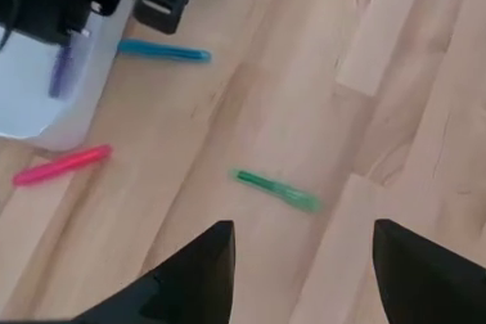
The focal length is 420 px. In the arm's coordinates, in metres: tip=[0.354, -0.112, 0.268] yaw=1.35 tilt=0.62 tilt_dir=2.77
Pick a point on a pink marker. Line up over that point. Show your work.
Pink marker: at (73, 161)
Where the gripper would land: (249, 270)
Gap right in the picture ~ -0.162 m
Gap up in the picture ~ 0.095 m
Picture right, in the arm's axes = (cos(yaw), sin(yaw)) = (cos(1.35), sin(1.35)) = (0.219, 0.976)
Picture up, in the arm's axes = (-sin(yaw), cos(yaw)) = (-0.976, 0.219)
Move = gap right * picture right + gap up * picture up = -0.162 * (0.219, 0.976) + 0.095 * (-0.976, 0.219) = (-0.128, -0.137) m
Goal = tip + move = (0.354, -0.112) + (-0.128, -0.137) = (0.226, -0.249) m
Length of the move = sqrt((-0.128)**2 + (-0.137)**2) = 0.187 m
Already lined up (within 0.02 m)? 0.187 >= 0.02, so no
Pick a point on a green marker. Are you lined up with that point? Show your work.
Green marker: at (298, 198)
Where the gripper would land: (249, 270)
Gap right in the picture ~ 0.045 m
Gap up in the picture ~ 0.065 m
Picture right, in the arm's axes = (cos(yaw), sin(yaw)) = (cos(1.35), sin(1.35)) = (0.219, 0.976)
Picture up, in the arm's axes = (-sin(yaw), cos(yaw)) = (-0.976, 0.219)
Move = gap right * picture right + gap up * picture up = 0.045 * (0.219, 0.976) + 0.065 * (-0.976, 0.219) = (-0.054, 0.058) m
Goal = tip + move = (0.354, -0.112) + (-0.054, 0.058) = (0.300, -0.054) m
Length of the move = sqrt((-0.054)**2 + 0.058**2) = 0.079 m
Lined up (within 0.02 m)? 0.079 >= 0.02, so no
